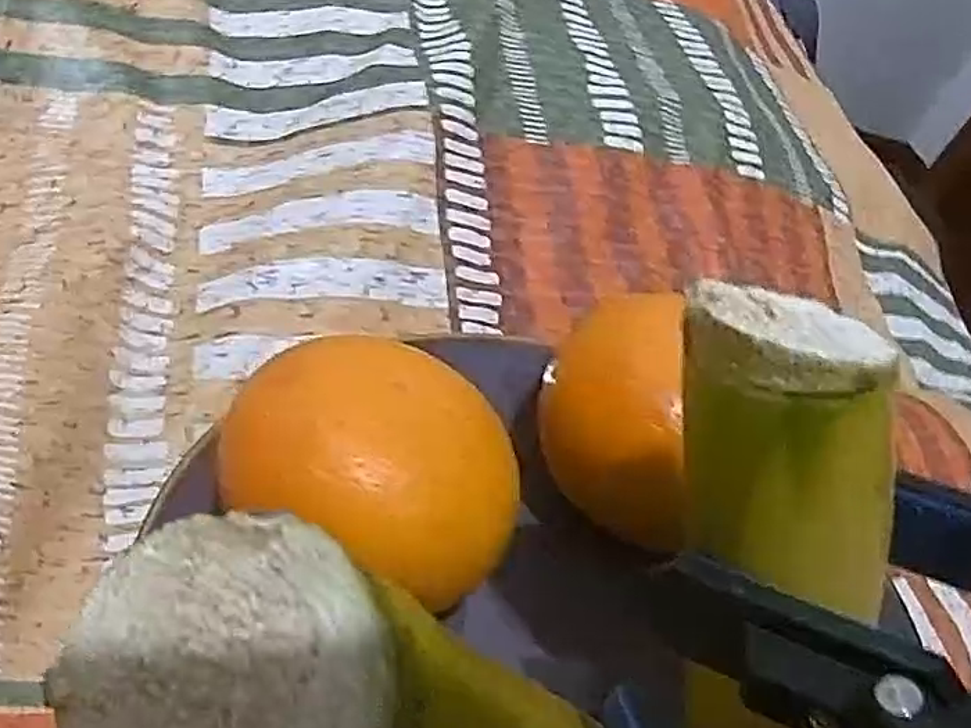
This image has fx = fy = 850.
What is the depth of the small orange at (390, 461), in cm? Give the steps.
True size ≈ 6.1 cm
Edge pixels: (242, 388), (514, 523)
Size in the image = sqrt((514 - 242)^2 + (523 - 388)^2) = 304 px
Depth = focal length * true size / size in the image = 850 * 6.1 / 304 = 17.1 cm
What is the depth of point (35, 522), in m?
0.17
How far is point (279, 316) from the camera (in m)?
0.23
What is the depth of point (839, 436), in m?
0.11
